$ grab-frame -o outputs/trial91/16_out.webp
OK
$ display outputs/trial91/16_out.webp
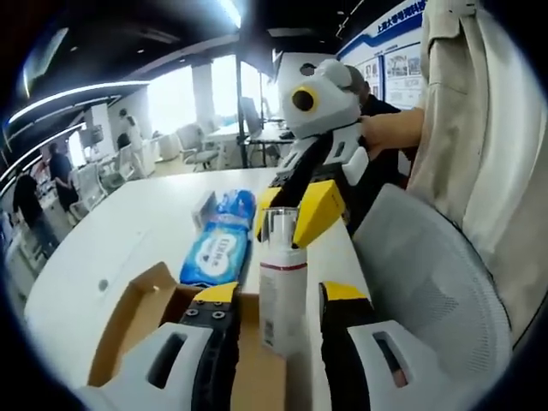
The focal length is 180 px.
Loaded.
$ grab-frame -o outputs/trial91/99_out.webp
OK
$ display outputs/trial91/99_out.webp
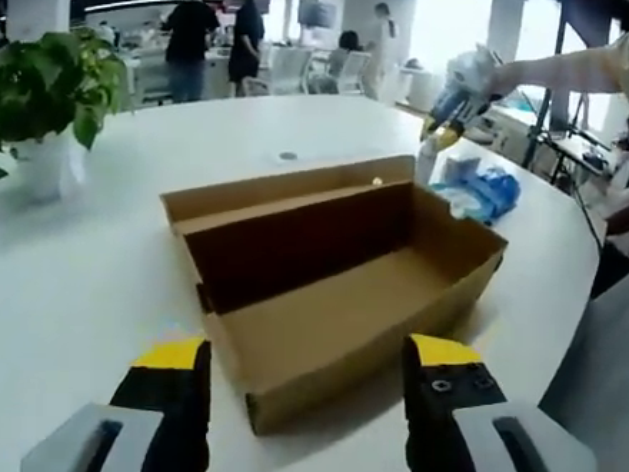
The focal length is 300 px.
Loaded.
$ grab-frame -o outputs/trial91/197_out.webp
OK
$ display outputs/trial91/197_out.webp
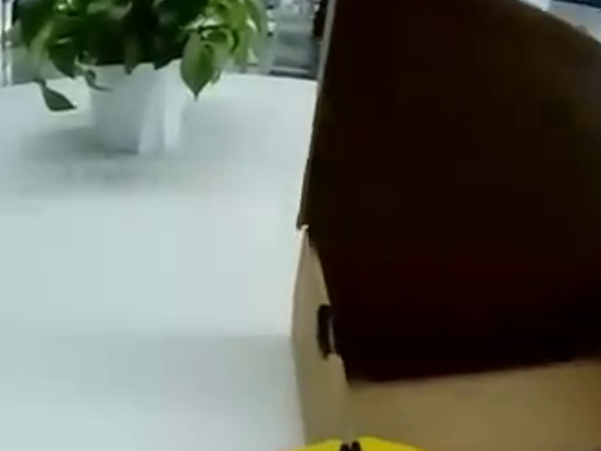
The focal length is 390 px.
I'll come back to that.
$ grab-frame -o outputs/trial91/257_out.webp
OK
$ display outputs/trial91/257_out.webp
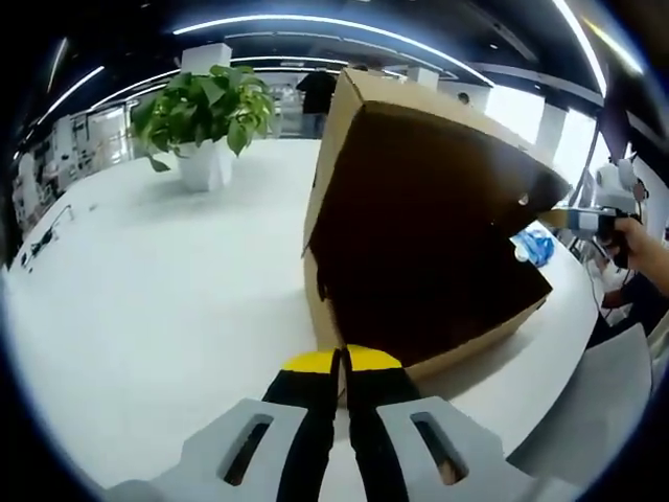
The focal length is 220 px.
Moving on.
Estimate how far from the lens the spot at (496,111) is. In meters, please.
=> The camera is 3.54 m from the spot at (496,111).
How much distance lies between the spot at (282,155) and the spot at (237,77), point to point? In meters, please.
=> About 0.42 m, straight-line.
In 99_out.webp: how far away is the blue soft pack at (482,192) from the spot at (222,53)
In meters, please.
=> That's roughly 3.15 m.
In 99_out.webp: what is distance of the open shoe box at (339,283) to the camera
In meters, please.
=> 0.34 m, roughly.
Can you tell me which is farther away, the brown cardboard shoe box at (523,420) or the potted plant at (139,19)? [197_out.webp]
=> The potted plant sits farther back.
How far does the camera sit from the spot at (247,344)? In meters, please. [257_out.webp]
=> I'd say 0.20 m.
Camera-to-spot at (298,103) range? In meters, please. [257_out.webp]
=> I'd say 2.44 m.
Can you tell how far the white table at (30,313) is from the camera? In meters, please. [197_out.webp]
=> I'd say 0.25 m.
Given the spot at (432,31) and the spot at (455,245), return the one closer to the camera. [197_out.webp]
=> The closer one is the spot at (432,31).
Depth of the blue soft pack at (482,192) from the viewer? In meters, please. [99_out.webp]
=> It's 0.49 m away.
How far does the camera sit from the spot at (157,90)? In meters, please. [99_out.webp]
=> Around 2.47 m.
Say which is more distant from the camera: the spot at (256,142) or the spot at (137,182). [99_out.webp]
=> That's the spot at (256,142).
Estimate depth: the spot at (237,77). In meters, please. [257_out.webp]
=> Somewhere near 0.29 m.
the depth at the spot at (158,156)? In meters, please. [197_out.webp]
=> About 0.50 m.
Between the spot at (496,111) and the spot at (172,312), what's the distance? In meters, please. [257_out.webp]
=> That's roughly 6.13 m.
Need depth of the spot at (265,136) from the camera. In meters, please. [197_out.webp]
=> Around 0.61 m.
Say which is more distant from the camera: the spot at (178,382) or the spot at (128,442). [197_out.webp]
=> The spot at (178,382) lies farther out.
